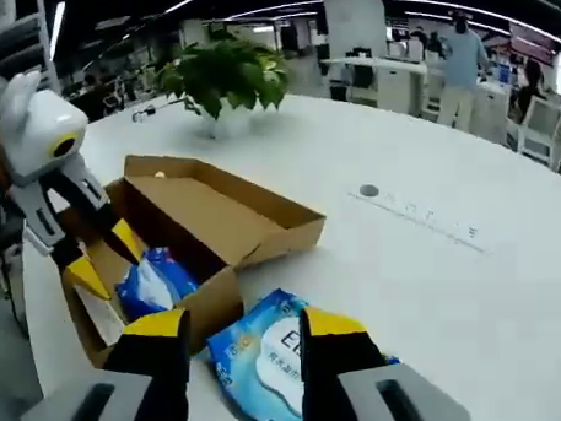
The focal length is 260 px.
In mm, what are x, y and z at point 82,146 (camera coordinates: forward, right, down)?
(871, -861, -278)

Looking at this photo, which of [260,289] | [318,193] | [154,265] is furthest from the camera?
[318,193]

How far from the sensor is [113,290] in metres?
0.290

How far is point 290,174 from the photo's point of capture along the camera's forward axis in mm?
526

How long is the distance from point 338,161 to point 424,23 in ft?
19.716

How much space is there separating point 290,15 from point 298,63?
1415 mm

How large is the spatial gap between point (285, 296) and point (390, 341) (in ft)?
0.427

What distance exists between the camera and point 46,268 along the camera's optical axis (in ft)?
1.028

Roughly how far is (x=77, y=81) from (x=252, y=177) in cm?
634.8

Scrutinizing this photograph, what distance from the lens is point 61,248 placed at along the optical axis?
15.7 cm

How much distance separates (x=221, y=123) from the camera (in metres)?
0.683

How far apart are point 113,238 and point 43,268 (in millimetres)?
290

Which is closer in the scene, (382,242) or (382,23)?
(382,242)

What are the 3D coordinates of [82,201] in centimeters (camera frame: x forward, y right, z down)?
(19.4, -18.6, -0.6)

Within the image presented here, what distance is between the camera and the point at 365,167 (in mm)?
537

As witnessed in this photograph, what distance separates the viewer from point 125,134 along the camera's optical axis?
0.895m

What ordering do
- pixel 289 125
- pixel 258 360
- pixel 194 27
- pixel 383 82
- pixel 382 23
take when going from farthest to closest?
pixel 194 27
pixel 382 23
pixel 383 82
pixel 289 125
pixel 258 360

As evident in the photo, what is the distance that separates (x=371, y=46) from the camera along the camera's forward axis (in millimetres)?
4354

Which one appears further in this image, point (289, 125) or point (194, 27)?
point (194, 27)

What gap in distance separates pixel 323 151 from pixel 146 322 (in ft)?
1.894

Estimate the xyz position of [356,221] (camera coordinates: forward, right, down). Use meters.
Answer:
(0.400, 0.121, 0.018)

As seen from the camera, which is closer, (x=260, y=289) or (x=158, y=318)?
(x=158, y=318)

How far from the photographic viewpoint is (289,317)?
0.237m
